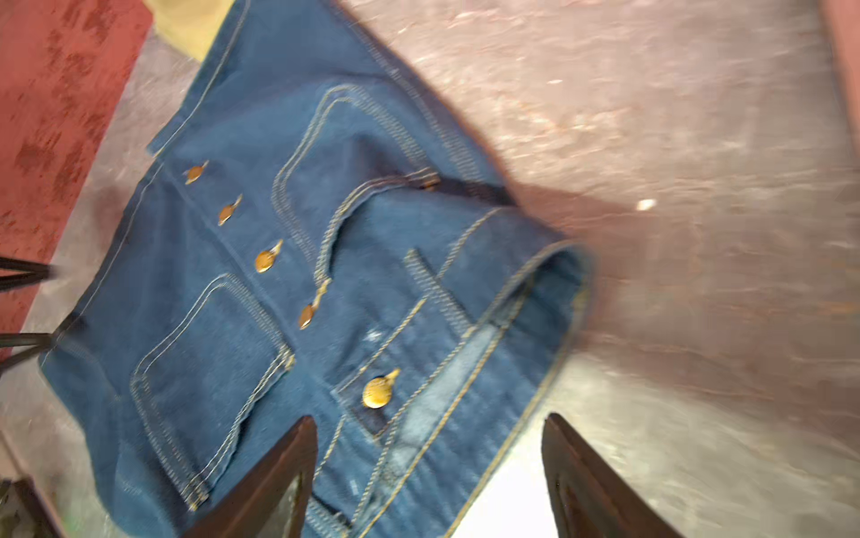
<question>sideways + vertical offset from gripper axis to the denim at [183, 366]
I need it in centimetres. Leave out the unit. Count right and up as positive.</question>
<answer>[-22.2, -11.4]</answer>
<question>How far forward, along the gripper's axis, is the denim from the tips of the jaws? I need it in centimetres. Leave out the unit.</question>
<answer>14.2</answer>
